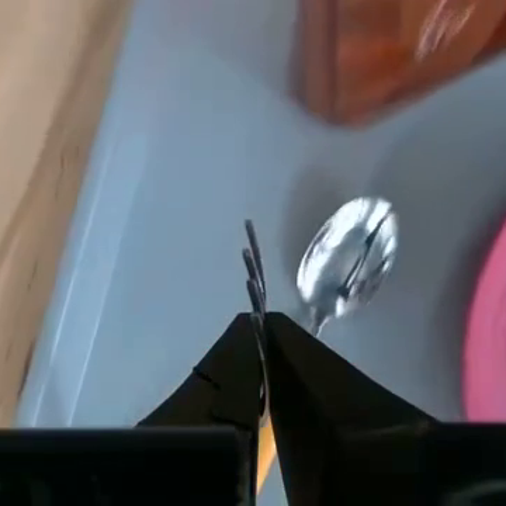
### I'd like to know the width of the spoon at column 350, row 252.
Approximately 42 millimeters

### How long does the spoon at column 350, row 252 measure from end to end?
Approximately 69 millimeters

### Find the depth of the spoon at column 350, row 252.
Approximately 233 millimeters

